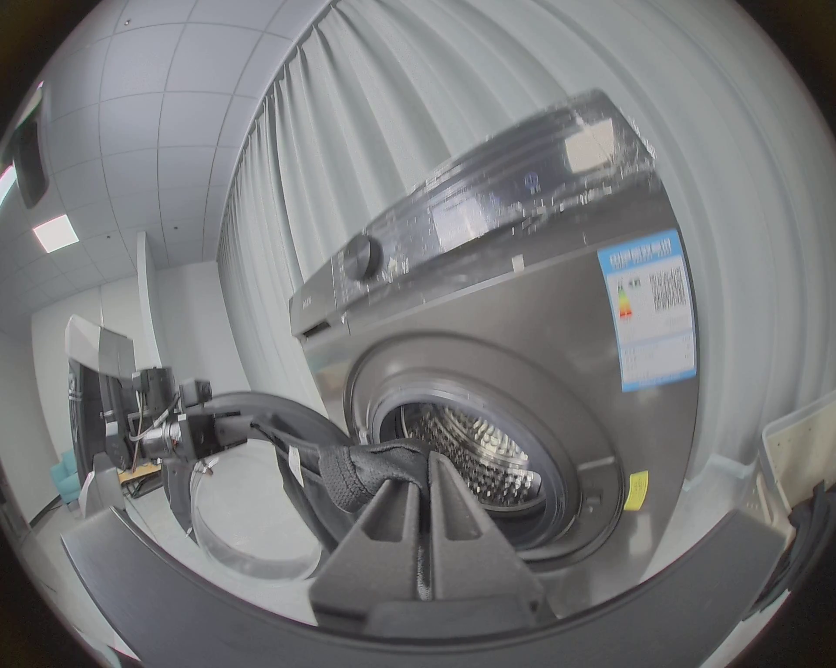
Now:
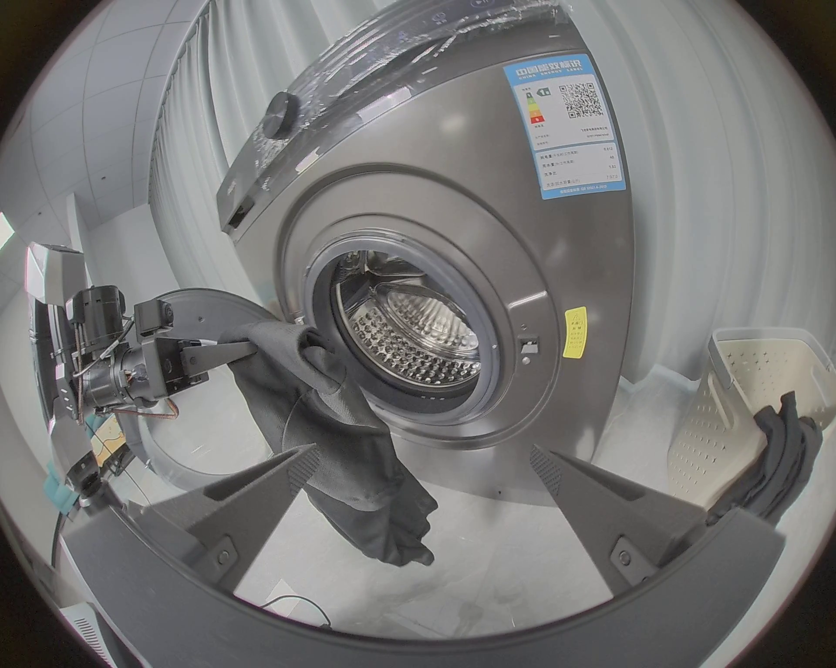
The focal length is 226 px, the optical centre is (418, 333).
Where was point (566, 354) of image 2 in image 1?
[626, 506]
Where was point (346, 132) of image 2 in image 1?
[432, 299]
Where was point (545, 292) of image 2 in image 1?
[612, 458]
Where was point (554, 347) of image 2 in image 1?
[615, 499]
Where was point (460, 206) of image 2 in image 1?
[542, 386]
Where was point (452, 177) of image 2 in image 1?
[537, 361]
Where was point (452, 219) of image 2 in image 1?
[533, 395]
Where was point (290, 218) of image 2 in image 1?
[366, 354]
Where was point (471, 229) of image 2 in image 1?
[550, 406]
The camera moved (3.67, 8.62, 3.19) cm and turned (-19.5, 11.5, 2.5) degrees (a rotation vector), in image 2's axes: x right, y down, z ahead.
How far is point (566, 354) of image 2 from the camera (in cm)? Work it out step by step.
Same point in image 1: (626, 506)
Lens distortion: too large to triangulate
Depth ≈ 20.2 cm
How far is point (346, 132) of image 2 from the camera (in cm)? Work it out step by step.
Same point in image 1: (432, 299)
Lens distortion: too large to triangulate
Depth ≈ 16.8 cm
